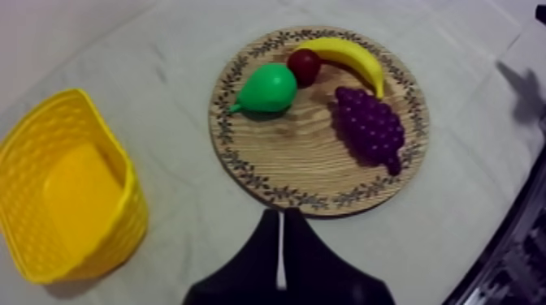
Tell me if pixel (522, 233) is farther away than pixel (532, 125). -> No.
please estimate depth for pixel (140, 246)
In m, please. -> ~0.374 m.
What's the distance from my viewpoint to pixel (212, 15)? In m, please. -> ~0.547 m.
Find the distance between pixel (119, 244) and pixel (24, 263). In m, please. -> ~0.126 m.
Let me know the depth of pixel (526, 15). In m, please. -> ~0.585 m.
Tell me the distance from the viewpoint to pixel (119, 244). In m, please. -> ~0.310 m.
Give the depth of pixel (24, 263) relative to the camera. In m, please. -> ~0.258 m.
